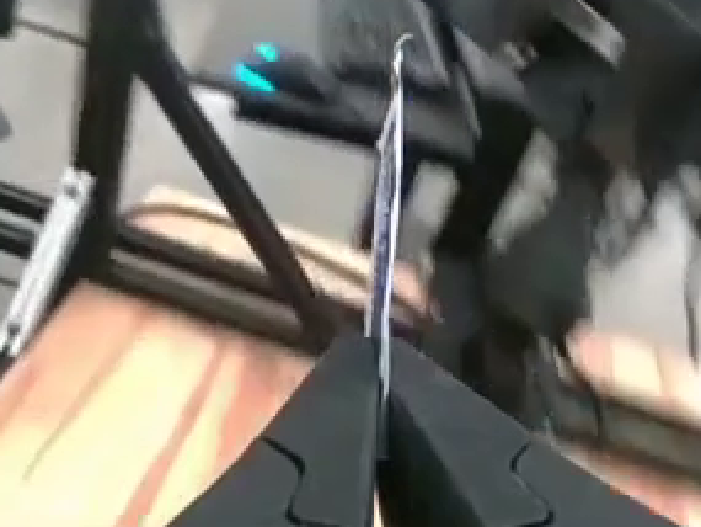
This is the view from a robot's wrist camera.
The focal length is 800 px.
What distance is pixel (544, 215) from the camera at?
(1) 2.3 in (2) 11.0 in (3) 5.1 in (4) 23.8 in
(4)
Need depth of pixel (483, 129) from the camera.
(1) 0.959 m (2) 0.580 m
(1)
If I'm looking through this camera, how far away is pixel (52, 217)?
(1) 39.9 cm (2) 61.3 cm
(2)
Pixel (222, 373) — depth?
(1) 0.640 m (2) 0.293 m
(1)
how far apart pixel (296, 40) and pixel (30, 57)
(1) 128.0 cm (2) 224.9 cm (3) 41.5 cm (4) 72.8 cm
(2)
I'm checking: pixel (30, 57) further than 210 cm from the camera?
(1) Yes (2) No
(1)
